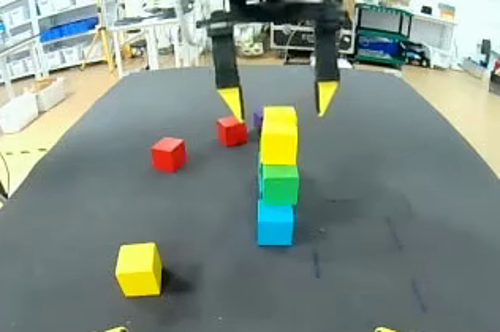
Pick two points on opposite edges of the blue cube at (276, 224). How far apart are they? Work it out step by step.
Physical size ≈ 3.5 cm
Edges: (276, 206), (276, 245)
Size in pixels = 245 - 206 = 39 px
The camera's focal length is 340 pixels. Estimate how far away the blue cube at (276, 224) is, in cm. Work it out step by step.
Depth = focal length × physical size / size in pixels = 340 × 3.5 / 39 = 30.5 cm
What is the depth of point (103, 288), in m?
0.26
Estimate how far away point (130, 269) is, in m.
0.23
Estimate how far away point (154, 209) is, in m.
0.34
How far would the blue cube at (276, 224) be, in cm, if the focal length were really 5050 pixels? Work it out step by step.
Depth = focal length × physical size / size in pixels = 5050 × 3.5 / 39 = 453.2 cm
